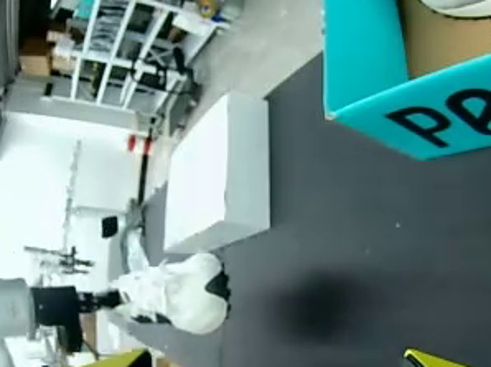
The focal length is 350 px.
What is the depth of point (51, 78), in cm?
410.3
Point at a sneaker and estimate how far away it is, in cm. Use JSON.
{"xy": [183, 293], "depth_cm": 41.8}
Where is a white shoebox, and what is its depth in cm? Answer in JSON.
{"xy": [219, 165], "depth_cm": 66.2}
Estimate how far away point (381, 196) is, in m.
0.46
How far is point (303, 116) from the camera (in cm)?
61.7
